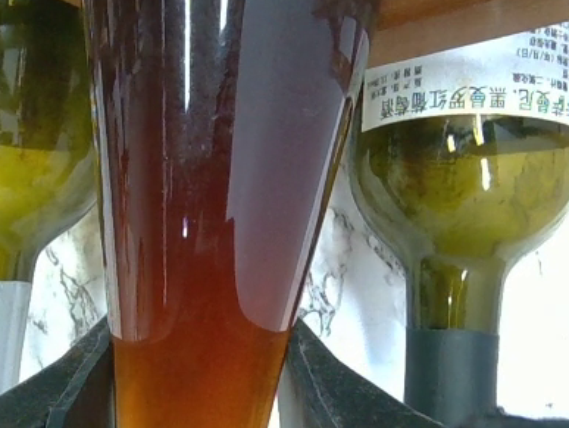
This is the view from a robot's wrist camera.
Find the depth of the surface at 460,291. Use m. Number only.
0.180
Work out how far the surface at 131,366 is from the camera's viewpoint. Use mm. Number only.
111
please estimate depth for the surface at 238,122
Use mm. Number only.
101
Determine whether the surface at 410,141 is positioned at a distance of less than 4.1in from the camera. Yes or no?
no
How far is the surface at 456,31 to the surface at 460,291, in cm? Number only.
7.9
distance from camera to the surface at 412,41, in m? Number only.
0.144
